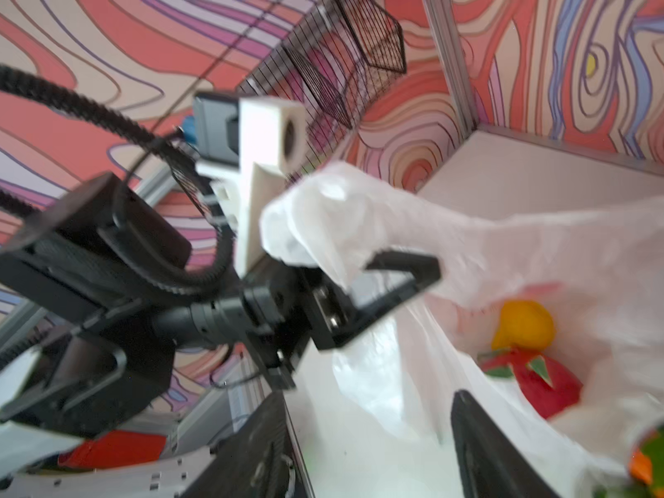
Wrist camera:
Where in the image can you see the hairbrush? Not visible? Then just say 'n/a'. n/a
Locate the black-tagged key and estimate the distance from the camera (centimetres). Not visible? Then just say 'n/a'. n/a
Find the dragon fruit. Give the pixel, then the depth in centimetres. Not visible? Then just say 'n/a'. (543, 384), 29 centimetres
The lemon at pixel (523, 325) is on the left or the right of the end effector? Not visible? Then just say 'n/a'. right
